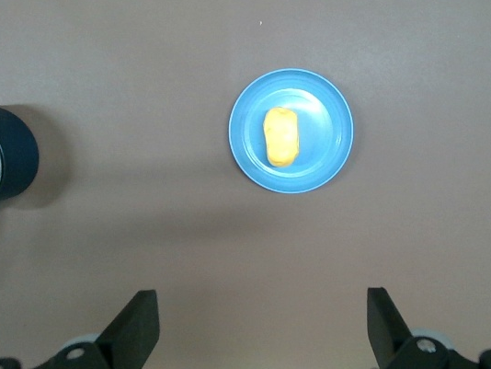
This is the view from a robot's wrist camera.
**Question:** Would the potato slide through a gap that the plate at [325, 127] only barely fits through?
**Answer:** yes

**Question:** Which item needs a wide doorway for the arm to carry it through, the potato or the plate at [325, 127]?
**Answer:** the plate

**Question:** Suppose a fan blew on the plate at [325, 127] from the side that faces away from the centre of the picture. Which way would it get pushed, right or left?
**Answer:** left

